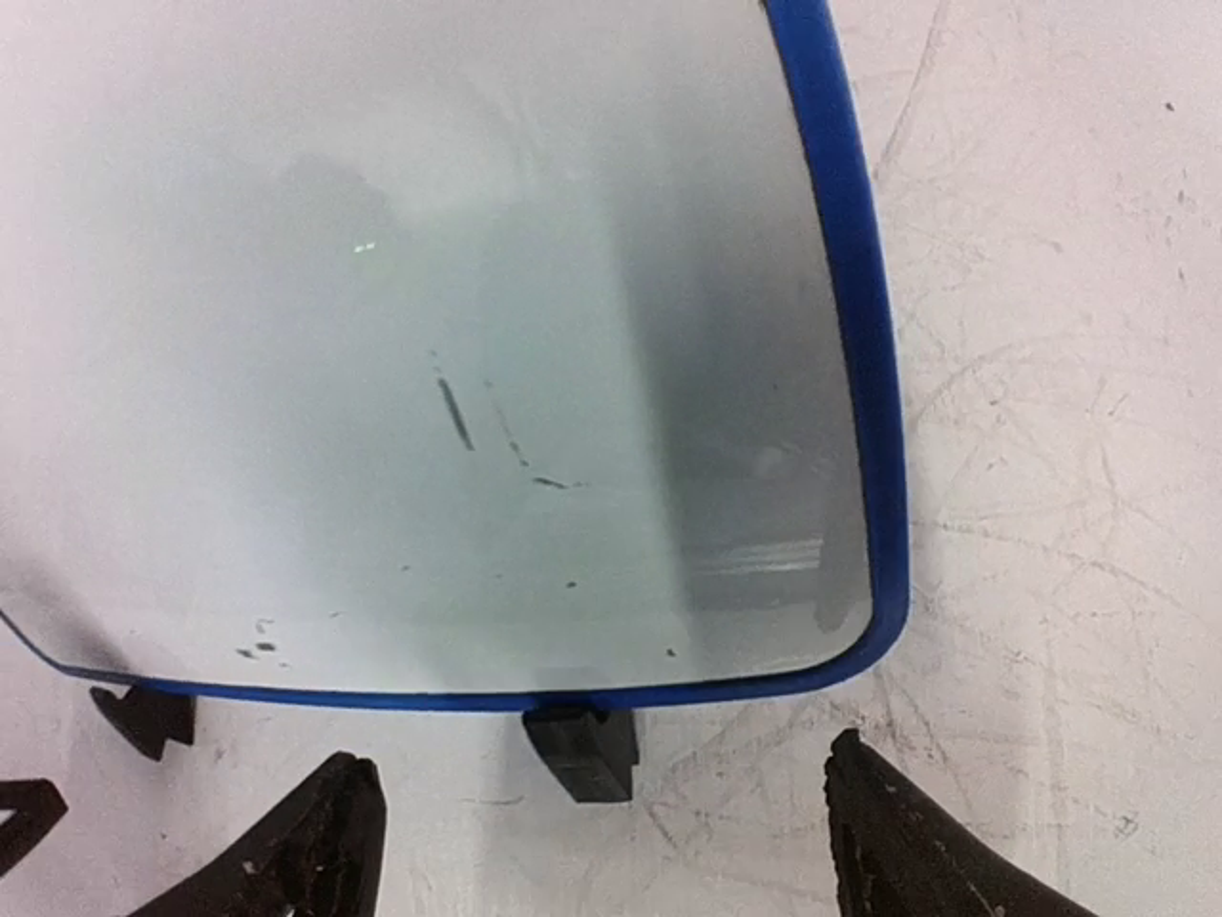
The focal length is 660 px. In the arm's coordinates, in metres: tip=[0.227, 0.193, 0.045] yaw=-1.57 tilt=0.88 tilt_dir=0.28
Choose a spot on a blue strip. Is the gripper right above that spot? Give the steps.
Blue strip: at (804, 29)
Spot straight below the gripper: (680, 759)
Gap right in the picture ≈ 0.041 m
Gap up in the picture ≈ 0.071 m
Picture right, in the arm's axes = (cos(yaw), sin(yaw)) = (cos(-1.57), sin(-1.57)) = (0.001, -1.000)
Picture up, in the arm's axes = (-sin(yaw), cos(yaw)) = (1.000, 0.001)
Move = gap right × picture right + gap up × picture up = 0.041 × (0.001, -1.000) + 0.071 × (1.000, 0.001) = (0.071, -0.041) m
Goal = tip + move = (0.227, 0.193) + (0.071, -0.041) = (0.298, 0.152) m
Distance to move = √(0.071² + (-0.041)²) = 0.082 m
Lined up (within 0.02 m)? 0.082 ≥ 0.02, so no
